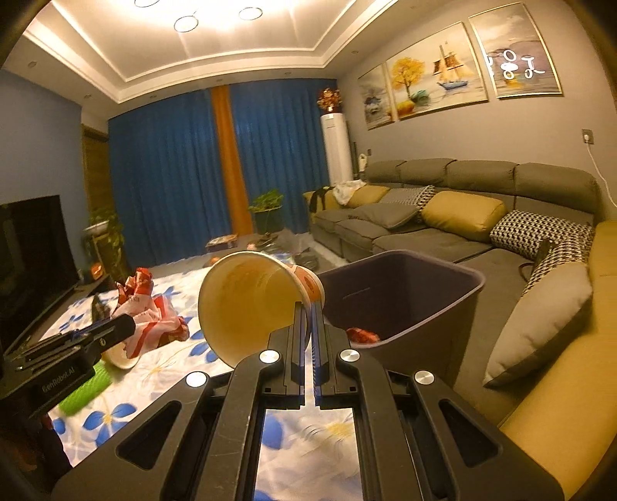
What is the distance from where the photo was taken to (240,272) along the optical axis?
13.9 cm

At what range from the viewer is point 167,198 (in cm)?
288.3

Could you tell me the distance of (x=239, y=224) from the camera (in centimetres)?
327.4

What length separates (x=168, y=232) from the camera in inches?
117.88

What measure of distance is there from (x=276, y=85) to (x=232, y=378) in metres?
3.845

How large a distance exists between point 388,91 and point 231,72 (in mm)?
2013

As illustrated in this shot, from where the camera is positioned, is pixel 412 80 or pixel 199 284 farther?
pixel 412 80

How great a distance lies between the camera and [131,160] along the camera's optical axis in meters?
2.560

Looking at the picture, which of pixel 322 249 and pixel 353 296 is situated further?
pixel 322 249

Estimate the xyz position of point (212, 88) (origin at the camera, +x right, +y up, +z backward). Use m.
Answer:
(-1.365, 2.374, -2.672)

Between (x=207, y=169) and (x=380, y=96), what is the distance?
2.481 meters

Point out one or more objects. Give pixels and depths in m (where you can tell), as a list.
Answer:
- orange paper cup [247, 297]: 0.146 m
- dark grey bin [405, 293]: 0.446 m
- dark television [31, 247]
- red scrap [363, 334]

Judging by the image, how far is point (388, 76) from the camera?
2.082 meters

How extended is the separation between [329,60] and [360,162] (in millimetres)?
1592

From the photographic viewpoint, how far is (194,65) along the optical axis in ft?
6.987

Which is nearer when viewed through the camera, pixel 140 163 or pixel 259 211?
pixel 259 211

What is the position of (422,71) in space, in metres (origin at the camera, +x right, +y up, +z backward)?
(1.134, 1.773, -1.621)

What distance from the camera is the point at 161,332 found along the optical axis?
0.163 meters
